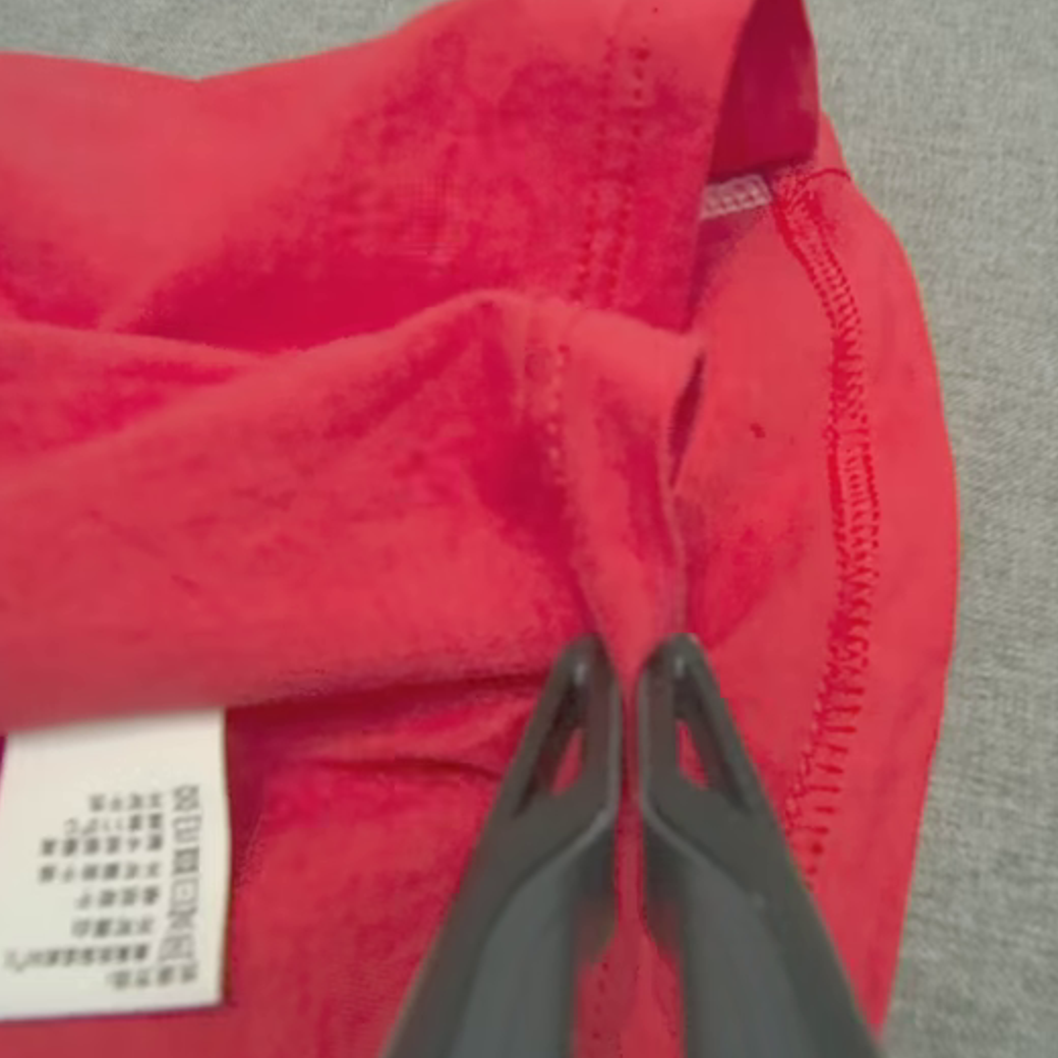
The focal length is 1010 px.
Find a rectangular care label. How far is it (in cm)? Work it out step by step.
Pixel: (102, 861)
Edge pixels: (85, 727), (100, 1016)
Apparent size = sqrt((100 - 85)^2 + (1016 - 727)^2) = 289 px
Actual size: about 3.0 cm
Distance from the camera = focal length * actual size / apparent size = 1010 * 3.0 / 289 = 10.5 cm
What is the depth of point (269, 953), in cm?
10.6
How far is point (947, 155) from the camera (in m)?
0.179
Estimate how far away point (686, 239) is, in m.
0.140
